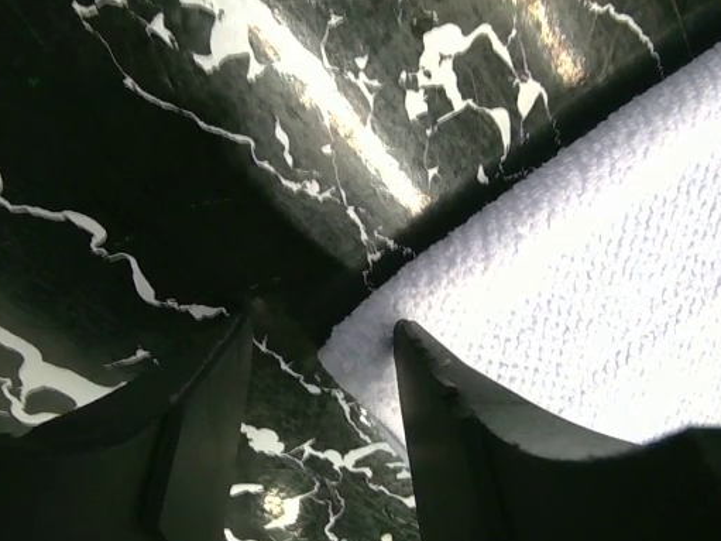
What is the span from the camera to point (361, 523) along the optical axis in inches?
8.06

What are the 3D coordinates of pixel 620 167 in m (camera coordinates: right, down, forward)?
(0.075, -0.030, 0.163)

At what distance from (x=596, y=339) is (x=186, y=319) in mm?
137

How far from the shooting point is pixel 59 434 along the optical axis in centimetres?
6.7

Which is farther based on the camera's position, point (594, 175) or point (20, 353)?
point (594, 175)

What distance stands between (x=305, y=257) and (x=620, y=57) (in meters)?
0.11

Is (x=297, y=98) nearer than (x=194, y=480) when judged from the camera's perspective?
No

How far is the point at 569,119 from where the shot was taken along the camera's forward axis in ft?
0.53

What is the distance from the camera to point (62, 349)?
5.31 inches

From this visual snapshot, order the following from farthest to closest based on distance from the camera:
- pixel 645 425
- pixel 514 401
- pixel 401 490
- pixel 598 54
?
pixel 645 425, pixel 401 490, pixel 598 54, pixel 514 401

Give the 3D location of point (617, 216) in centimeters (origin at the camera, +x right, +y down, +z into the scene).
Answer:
(7.8, -1.7, 17.2)

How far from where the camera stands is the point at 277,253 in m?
0.14

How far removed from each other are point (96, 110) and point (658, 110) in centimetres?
15.1

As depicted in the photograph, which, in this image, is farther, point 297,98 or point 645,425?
point 645,425

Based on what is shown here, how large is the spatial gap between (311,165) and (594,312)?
11.1 cm

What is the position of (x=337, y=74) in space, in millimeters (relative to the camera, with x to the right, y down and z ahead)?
(-6, -47, 131)

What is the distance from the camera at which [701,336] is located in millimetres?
214

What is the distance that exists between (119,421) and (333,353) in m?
0.09

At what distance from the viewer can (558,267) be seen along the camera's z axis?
17.3 cm

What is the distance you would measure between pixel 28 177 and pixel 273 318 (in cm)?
7.0

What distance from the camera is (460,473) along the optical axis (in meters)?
0.08

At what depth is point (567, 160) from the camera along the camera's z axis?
0.16 metres

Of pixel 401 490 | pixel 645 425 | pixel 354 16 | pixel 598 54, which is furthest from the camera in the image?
pixel 645 425
